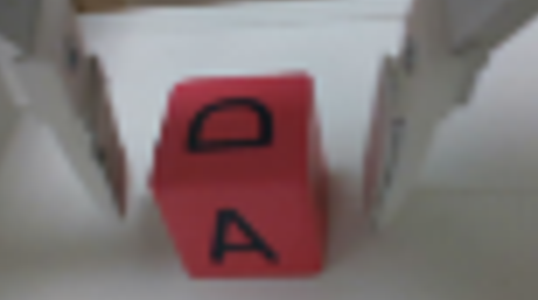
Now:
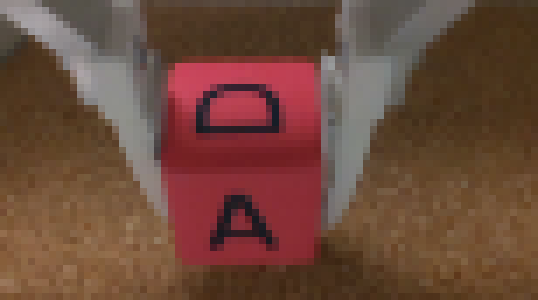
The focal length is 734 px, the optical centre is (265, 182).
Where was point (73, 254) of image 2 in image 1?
out of view
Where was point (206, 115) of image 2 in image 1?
moved
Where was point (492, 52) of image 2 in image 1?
out of view
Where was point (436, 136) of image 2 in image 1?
out of view
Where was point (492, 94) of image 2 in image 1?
out of view
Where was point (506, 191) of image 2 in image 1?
out of view
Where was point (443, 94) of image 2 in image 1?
out of view
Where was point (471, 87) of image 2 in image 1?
out of view
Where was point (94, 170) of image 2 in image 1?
out of view
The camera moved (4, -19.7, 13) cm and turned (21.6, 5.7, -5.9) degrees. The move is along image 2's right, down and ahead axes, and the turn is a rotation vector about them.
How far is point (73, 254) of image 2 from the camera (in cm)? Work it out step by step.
Same point in image 1: out of view, so can't triangulate
Depth ≈ 21.3 cm
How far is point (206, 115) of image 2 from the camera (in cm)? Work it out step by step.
Same point in image 1: it moved, so can't triangulate
Depth ≈ 17.8 cm
